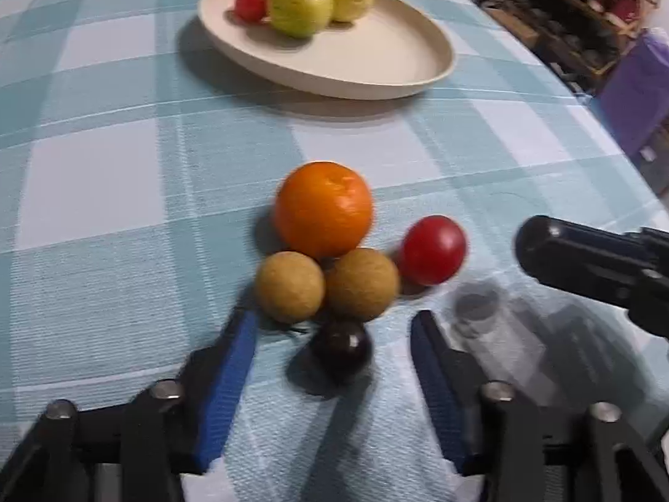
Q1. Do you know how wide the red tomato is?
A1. 28mm

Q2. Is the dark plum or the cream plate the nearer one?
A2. the dark plum

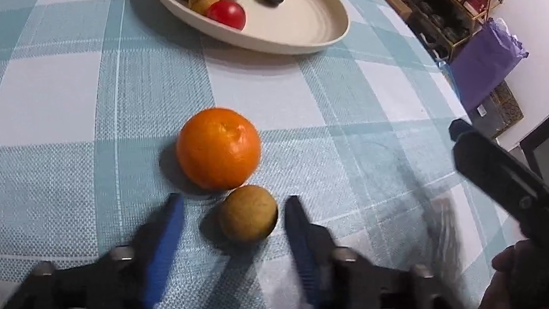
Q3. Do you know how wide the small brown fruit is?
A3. 29mm

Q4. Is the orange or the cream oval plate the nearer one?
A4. the orange

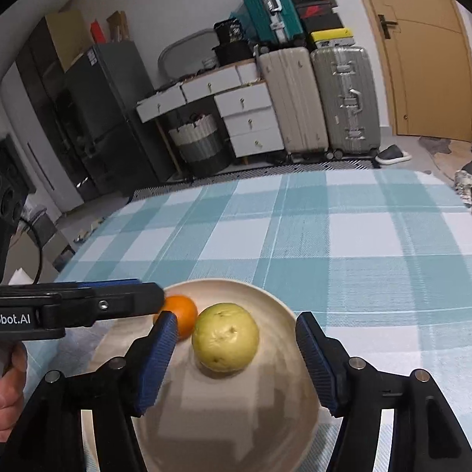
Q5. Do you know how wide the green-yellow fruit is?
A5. 44mm

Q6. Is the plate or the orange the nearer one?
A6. the plate

